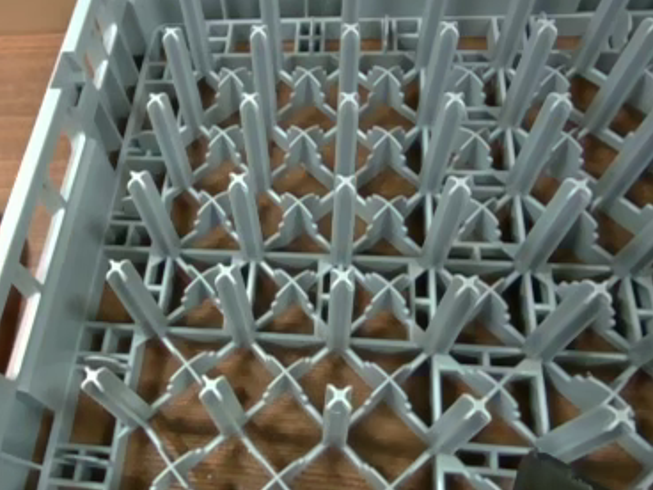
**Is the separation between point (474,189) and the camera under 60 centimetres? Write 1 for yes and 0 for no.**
1

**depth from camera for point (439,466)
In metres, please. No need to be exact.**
about 0.30 metres

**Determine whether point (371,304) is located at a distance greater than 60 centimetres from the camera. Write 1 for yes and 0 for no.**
0

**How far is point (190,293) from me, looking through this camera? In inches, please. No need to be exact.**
about 13 inches

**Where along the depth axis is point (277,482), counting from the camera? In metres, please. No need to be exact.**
about 0.28 metres

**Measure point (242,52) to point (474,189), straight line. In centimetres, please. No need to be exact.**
about 21 centimetres

